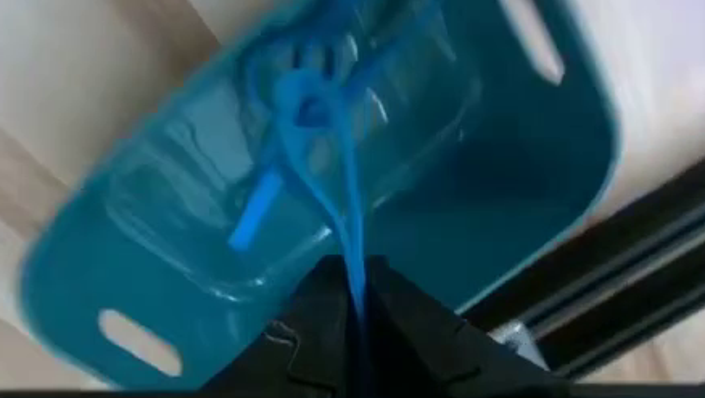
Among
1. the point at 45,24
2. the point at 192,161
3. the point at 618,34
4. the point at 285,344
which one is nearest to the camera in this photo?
the point at 285,344

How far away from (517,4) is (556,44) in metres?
0.050

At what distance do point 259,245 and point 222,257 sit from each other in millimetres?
14

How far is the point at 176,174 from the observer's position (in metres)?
0.172

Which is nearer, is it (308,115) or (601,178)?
(601,178)

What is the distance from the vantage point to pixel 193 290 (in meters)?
0.189

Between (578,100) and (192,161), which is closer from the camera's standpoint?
(578,100)

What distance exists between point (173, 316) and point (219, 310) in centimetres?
2.0

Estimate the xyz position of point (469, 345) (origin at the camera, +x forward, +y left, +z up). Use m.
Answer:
(0.070, -0.015, -0.019)

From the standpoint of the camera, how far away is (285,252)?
201 millimetres

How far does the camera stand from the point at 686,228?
0.240m

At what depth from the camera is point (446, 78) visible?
186 mm

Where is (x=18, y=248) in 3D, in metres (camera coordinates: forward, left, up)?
(0.178, 0.120, -0.018)

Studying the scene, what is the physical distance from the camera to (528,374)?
0.211 ft

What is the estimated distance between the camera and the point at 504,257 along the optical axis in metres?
0.165

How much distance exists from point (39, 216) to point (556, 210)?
0.171 meters

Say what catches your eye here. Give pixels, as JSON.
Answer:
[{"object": "blue rubber band", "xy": [311, 132]}]

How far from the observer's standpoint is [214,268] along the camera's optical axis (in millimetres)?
193
